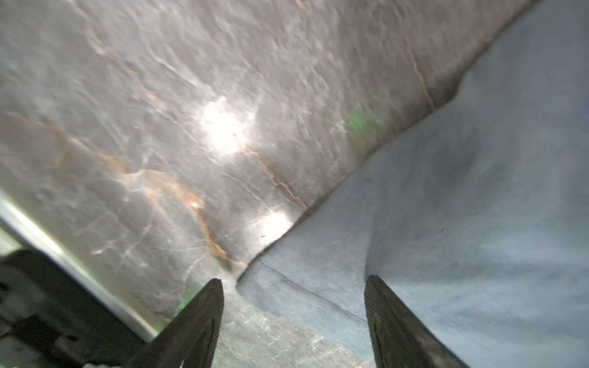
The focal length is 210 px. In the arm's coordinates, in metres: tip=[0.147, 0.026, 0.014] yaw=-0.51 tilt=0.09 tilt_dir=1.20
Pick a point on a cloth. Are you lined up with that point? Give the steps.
Cloth: pixel (459, 215)
Spot straight below the gripper: (292, 275)
Gap right in the image ~ 0.073 m
Gap up in the image ~ 0.034 m
Image right, in the arm's axes = (cos(yaw), sin(yaw)) = (cos(-0.51), sin(-0.51)) = (0.873, -0.488)
Image up, in the arm's axes = (-sin(yaw), cos(yaw)) = (0.488, 0.873)
Move = gap right * image right + gap up * image up = 0.073 * (0.873, -0.488) + 0.034 * (0.488, 0.873) = (0.080, -0.006) m
New position = tip + move = (0.147, 0.026) + (0.080, -0.006) = (0.227, 0.020) m
Length of the move = sqrt(0.080**2 + (-0.006)**2) = 0.080 m
Lined up (within 0.02 m)? 0.080 >= 0.02, so no
